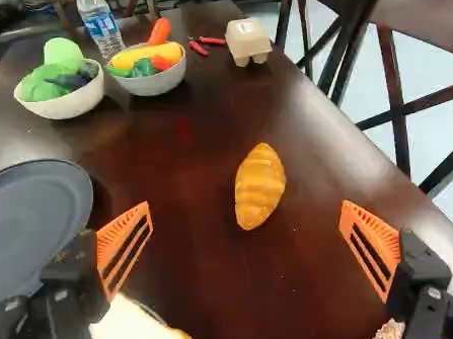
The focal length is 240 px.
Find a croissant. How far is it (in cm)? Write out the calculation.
Location: (258, 186)
Opposite edges: (234, 186), (285, 186)
Span in pixels = 285 - 234 = 51 px
Actual span ≈ 6.8 cm
Depth = focal length × actual span / span in pixels = 240 × 6.8 / 51 = 32.0 cm
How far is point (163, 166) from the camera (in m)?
0.399
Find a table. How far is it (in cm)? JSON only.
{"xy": [250, 312], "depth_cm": 25.4}
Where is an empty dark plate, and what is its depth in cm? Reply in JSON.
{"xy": [4, 240], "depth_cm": 32.5}
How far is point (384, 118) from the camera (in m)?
0.620
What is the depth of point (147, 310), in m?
0.248
